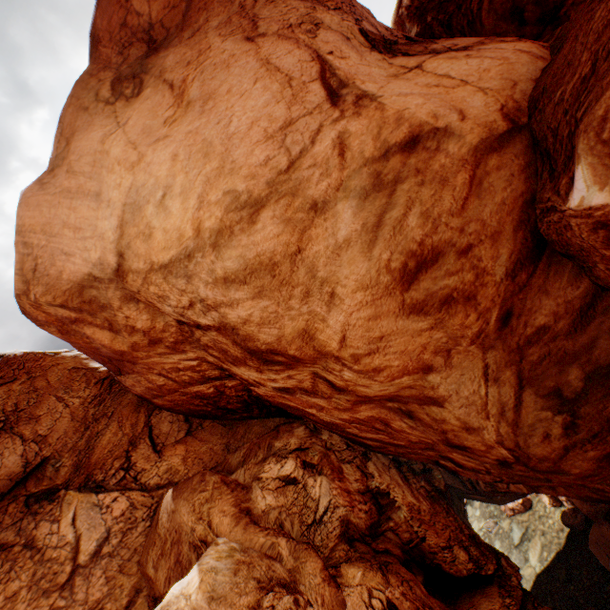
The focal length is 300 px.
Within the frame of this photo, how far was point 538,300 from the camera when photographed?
7.13 meters

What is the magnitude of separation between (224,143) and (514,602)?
55.6ft

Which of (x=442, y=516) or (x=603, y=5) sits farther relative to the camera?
(x=442, y=516)

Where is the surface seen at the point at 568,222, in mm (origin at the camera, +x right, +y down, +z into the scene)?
(5367, -1679, 6211)

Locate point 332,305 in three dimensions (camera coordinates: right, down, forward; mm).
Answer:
(645, 11, 7246)

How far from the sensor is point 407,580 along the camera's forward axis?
9.20 m

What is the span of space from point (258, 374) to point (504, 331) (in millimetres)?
6879

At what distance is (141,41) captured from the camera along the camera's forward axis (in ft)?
33.2

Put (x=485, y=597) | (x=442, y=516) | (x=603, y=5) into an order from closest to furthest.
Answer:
1. (x=603, y=5)
2. (x=485, y=597)
3. (x=442, y=516)

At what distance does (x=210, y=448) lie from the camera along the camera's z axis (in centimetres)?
1605

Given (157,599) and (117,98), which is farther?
(157,599)

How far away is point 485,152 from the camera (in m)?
6.70

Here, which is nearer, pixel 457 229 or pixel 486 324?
pixel 457 229

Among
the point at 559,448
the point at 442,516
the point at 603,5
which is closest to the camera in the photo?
the point at 603,5

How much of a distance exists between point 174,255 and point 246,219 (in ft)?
6.96

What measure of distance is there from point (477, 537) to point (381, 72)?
17.5m

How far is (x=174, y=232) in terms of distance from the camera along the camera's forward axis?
7.43m

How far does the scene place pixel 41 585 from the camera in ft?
34.7

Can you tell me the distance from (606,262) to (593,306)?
1.31 meters

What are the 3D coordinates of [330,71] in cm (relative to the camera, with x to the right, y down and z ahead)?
(67, -615, 805)

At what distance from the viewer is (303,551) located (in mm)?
9180

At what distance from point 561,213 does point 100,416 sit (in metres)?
21.0

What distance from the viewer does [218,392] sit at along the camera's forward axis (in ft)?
46.5
